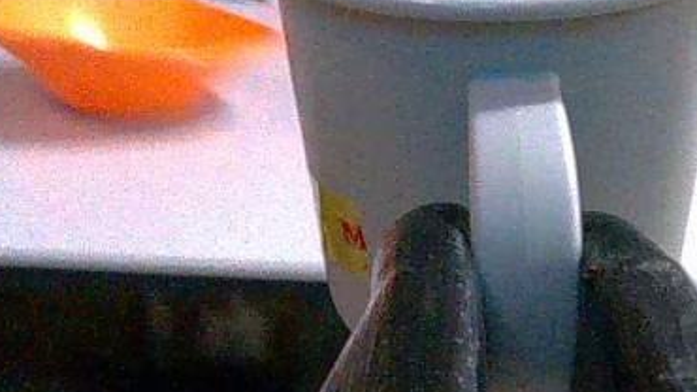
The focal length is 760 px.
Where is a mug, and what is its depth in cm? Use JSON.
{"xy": [503, 31], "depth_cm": 9.8}
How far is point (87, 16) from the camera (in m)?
0.525
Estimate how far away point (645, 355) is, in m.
0.066
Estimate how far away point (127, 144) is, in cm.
41.9
